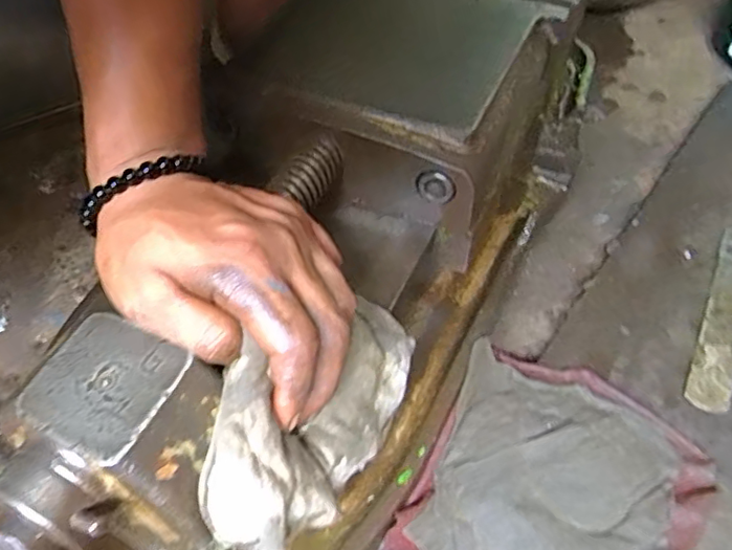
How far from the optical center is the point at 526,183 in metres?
0.48

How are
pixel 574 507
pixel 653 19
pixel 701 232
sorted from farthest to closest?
pixel 653 19, pixel 701 232, pixel 574 507

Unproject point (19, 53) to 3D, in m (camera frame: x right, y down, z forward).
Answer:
(-0.298, -0.189, 0.507)

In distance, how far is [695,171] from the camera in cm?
52.4

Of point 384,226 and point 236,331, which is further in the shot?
point 384,226

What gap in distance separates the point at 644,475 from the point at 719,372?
97 mm

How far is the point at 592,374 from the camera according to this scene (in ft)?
1.22

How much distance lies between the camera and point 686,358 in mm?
390

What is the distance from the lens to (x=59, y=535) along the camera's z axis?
20.0cm

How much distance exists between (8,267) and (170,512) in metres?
0.32

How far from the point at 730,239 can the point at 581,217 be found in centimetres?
10.0

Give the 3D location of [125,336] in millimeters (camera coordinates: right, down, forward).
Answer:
(-100, 26, 238)

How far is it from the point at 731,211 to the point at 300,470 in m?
0.41

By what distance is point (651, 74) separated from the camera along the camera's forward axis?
65.4 cm

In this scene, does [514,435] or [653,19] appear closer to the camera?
[514,435]

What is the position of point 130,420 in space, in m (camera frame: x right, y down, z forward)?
(-0.088, 0.054, 0.212)

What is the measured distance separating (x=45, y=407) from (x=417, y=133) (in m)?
0.23

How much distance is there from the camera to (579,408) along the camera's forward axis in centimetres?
35.5

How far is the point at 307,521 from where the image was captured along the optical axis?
0.24 m

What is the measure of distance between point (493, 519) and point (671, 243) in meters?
0.27

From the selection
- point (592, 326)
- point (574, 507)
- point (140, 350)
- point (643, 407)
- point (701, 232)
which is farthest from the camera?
point (701, 232)

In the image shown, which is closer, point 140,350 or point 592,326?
point 140,350

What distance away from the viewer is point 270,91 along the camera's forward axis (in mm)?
366
